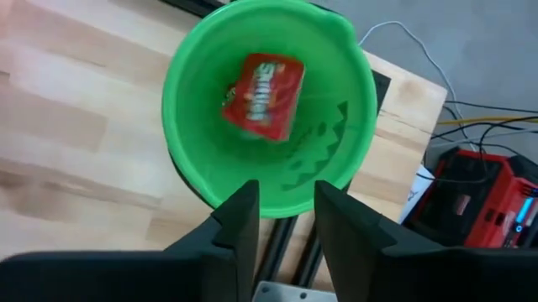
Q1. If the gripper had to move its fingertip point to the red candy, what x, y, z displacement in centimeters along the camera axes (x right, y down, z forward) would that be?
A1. (-1.7, -6.0, 17.0)

